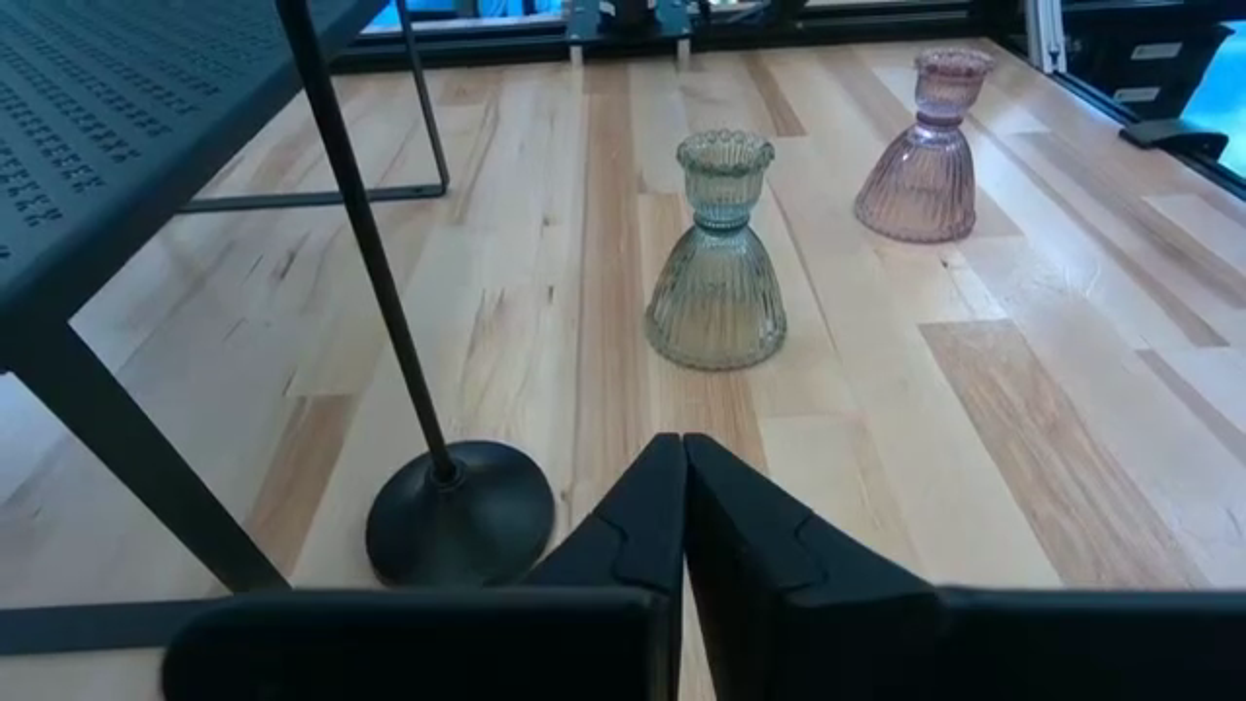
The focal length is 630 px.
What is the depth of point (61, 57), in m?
0.248
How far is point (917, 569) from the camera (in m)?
0.221
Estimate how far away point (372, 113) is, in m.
0.583
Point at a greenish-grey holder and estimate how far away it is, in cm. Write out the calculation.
Location: (719, 254)
Endpoints: (715, 131), (715, 370)
Span in pixels = 370 - 131 = 239 px
Actual span ≈ 10.8 cm
Depth = focal length · actual span / span in pixels = 630 · 10.8 / 239 = 28.5 cm
